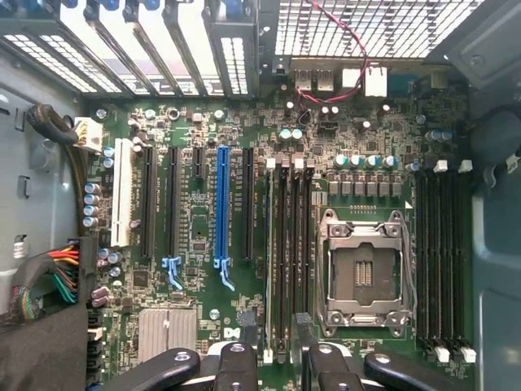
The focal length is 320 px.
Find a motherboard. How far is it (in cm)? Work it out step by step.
Pixel: (241, 216)
Opposite edges: (99, 243), (468, 229)
Span in pixels = √((468 − 99)² + (243 − 229)²) = 369 px
Actual span ≈ 30.8 cm
Distance = focal length × actual span ÷ span in pixels = 320 × 30.8 ÷ 369 = 26.7 cm
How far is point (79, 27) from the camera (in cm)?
17.2
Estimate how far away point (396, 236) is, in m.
0.260
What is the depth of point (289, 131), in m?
0.264
